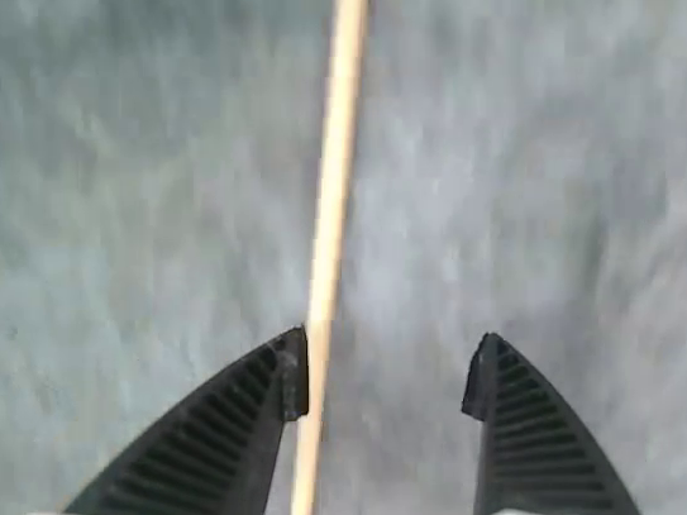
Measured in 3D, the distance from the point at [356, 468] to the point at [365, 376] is 1.2 in.
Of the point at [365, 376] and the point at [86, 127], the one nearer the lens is the point at [86, 127].
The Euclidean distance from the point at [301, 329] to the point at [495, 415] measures 2.1 in.
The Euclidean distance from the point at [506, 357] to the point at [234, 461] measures 2.3 in.
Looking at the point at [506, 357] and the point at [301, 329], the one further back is the point at [301, 329].
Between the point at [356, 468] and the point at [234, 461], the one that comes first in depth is the point at [234, 461].
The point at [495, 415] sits 4.1 in from the camera.
